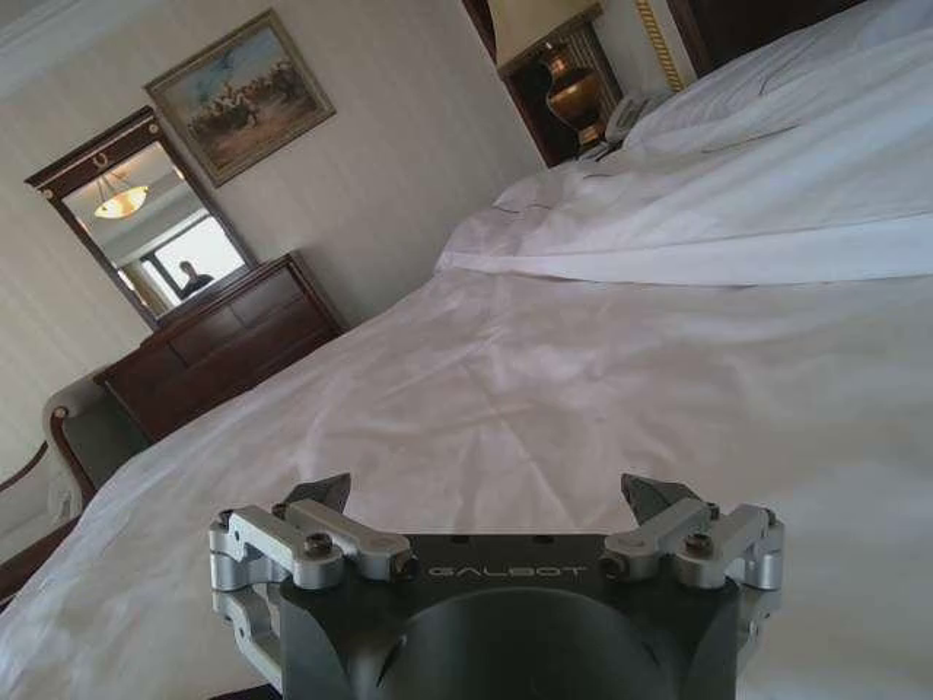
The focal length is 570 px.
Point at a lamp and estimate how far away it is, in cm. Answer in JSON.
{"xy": [124, 203], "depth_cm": 309.0}
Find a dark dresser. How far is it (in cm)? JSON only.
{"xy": [267, 320], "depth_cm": 295.1}
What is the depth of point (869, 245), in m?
0.415
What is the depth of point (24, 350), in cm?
318.5
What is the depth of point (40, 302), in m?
3.146
